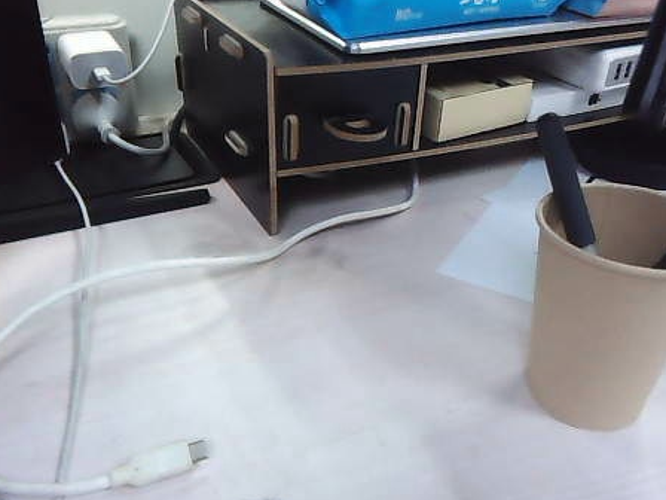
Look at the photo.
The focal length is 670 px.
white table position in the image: [332, 390]
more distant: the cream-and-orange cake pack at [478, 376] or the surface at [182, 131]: Cream-and-orange cake pack not found
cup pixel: [614, 322]
